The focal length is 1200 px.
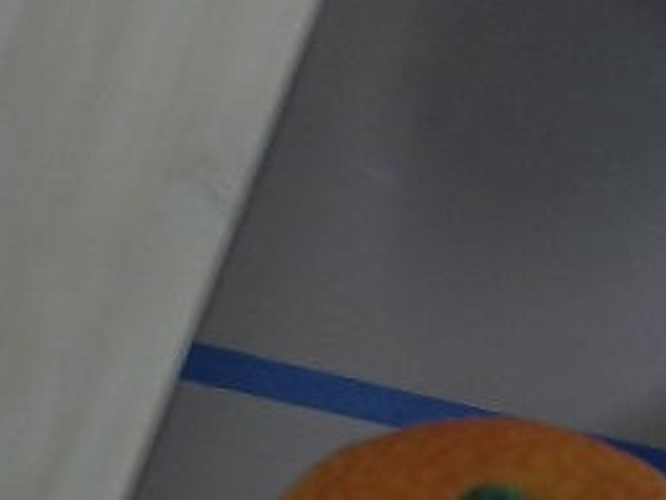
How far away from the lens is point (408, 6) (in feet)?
0.834

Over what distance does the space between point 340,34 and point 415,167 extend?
3.5cm

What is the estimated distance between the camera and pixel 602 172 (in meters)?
0.277

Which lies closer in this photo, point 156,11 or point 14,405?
point 156,11

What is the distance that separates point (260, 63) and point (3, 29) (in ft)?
0.162

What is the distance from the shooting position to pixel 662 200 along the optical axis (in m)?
0.282

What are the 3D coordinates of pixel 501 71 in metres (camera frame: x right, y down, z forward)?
(0.037, -0.040, 0.263)

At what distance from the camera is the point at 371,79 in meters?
0.259

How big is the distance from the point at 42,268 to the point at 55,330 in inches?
0.57

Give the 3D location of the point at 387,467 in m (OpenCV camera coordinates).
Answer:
(0.007, 0.027, 0.150)

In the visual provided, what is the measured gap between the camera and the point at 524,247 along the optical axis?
0.919 feet

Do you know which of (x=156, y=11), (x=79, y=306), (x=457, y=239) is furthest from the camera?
(x=457, y=239)

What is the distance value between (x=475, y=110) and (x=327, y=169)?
0.116ft

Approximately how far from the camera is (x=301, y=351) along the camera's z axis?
0.922 ft

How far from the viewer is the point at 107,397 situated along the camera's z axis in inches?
10.41

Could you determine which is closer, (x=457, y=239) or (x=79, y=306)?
(x=79, y=306)

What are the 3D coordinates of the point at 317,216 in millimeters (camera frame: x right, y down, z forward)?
(-3, -8, 269)

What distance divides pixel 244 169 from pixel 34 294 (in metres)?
0.050

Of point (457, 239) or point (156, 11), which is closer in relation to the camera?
point (156, 11)

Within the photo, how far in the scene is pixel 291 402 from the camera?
0.934 feet

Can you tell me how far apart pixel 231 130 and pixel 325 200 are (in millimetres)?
32

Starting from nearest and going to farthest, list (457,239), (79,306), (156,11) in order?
(156,11) < (79,306) < (457,239)

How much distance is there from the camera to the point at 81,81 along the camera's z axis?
0.776 feet
